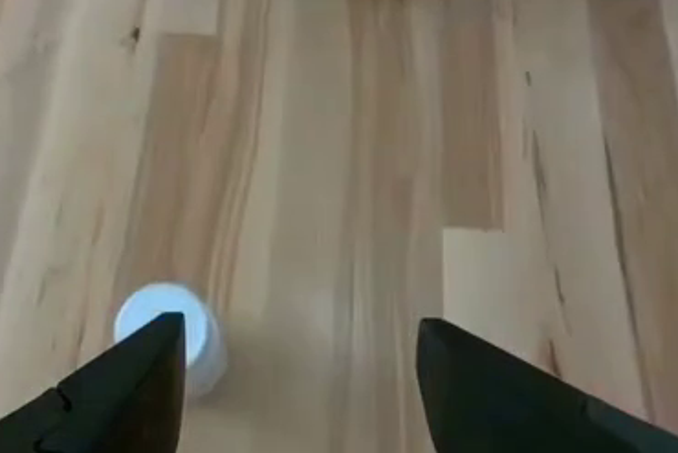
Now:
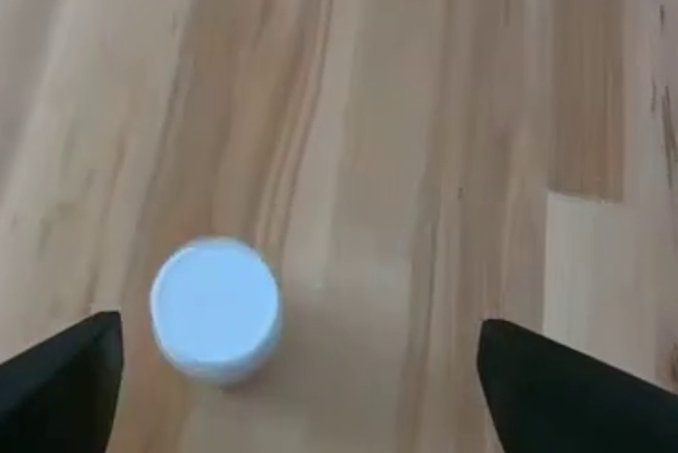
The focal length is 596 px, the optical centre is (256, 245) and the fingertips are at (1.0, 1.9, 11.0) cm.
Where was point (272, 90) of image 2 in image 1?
[217, 162]
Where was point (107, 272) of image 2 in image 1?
[92, 316]
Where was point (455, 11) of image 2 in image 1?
[361, 85]
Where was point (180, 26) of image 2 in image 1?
[143, 115]
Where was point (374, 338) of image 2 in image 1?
[304, 356]
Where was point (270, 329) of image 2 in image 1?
[218, 352]
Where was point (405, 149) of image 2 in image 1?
[326, 200]
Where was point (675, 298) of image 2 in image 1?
[551, 305]
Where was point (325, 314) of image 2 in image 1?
[264, 339]
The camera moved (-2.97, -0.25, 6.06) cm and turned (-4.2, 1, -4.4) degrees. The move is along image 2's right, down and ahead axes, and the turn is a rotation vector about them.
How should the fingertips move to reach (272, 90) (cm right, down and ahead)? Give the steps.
In image 1: (217, 162)
Lens distortion: small
Without the rotation = (217, 162) rotated by (4.2, -1, 4.4) degrees = (214, 114)
Disparity in x = 214 − 272 = -58 px
Pixels from centre = 214 − 256 = -42 px
Depth = (focal length × move right − pixels from centre × move ahead) ÷ disparity = (596 × (-2.97) − (-42) × 6.06) ÷ (-58) = (-1770.12 − (-254.52)) ÷ (-58) = -1515.6 ÷ (-58) = 26.1 cm
Right of the camera = (x − centre x) × depth ÷ focal length = (272 − 256) × 26.1 ÷ 596 = 0.7 cm
Down from the camera = (y − centre y) × depth ÷ focal length = (90 − 245) × 26.1 ÷ 596 = -6.8 cm
From the fingertips = (right, down, depth) − fingertips = (0.7, -6.8, 26.1) − (1.0, 1.9, 11.0) = (-0.3, -8.7, 15.1) cm
Would the fingertips close on that exact spot? no
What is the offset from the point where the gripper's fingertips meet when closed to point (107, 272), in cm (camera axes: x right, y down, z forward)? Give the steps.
In image 1: (92, 316)
Lens distortion: small
Without the rotation = (92, 316) rotated by (4.2, -1, 4.4) degrees = (78, 259)
Disparity in x = 78 − 107 = -29 px
Pixels from centre = 78 − 256 = -178 px
Depth = (focal length × move right − pixels from centre × move ahead) ÷ disparity = (596 × (-2.97) − (-178) × 6.06) ÷ (-29) = (-1770.12 − (-1078.68)) ÷ (-29) = -691.44 ÷ (-29) = 23.8 cm
Right of the camera = (x − centre x) × depth ÷ focal length = (107 − 256) × 23.8 ÷ 596 = -6.0 cm
Down from the camera = (y − centre y) × depth ÷ focal length = (272 − 245) × 23.8 ÷ 596 = 1.1 cm
From the fingertips = (right, down, depth) − fingertips = (-6.0, 1.1, 23.8) − (1.0, 1.9, 11.0) = (-7.0, -0.8, 12.8) cm
Would the fingertips close on that exact spot? no
